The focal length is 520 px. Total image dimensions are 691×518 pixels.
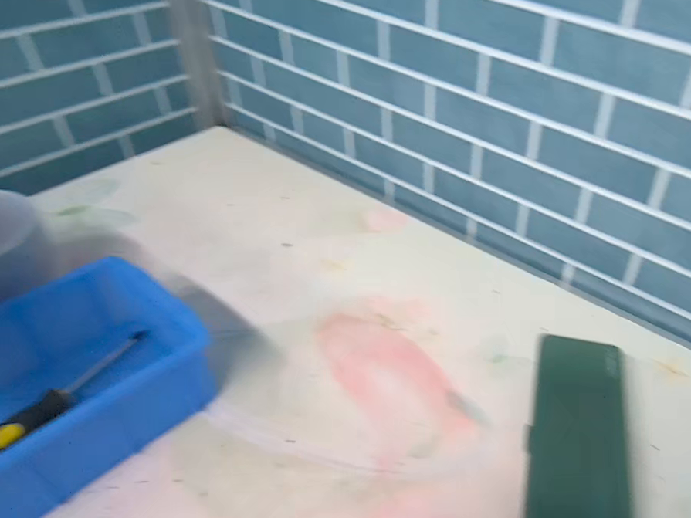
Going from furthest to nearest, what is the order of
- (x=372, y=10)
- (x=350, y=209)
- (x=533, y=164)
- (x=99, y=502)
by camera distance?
(x=350, y=209)
(x=372, y=10)
(x=533, y=164)
(x=99, y=502)

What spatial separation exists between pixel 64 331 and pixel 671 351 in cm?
51.5

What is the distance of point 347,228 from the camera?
61.4cm

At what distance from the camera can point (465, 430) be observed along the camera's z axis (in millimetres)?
382

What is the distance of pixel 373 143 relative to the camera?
65.5 cm

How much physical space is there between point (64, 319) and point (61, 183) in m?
0.32

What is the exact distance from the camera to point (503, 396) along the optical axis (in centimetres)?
40.5

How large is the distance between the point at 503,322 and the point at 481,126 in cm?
19.0

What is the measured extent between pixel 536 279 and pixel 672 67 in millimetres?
223

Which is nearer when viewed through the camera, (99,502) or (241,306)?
(99,502)

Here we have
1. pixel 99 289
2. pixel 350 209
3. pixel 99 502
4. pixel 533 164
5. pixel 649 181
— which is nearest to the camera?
pixel 99 502

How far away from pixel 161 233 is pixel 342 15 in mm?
292

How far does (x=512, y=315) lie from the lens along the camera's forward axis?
1.582 ft

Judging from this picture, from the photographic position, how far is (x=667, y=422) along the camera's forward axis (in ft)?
1.21

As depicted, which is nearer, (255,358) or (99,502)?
(99,502)

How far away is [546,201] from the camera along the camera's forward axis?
509mm

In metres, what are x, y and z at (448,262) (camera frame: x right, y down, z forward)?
(0.114, 0.004, 0.553)

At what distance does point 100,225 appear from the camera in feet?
2.08

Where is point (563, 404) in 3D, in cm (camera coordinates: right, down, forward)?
(16.5, 10.2, 36.1)

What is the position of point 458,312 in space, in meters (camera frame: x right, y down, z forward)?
(0.111, 0.048, 0.492)

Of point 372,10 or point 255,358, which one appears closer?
point 255,358

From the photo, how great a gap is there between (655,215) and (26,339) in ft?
1.70

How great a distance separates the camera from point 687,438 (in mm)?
356
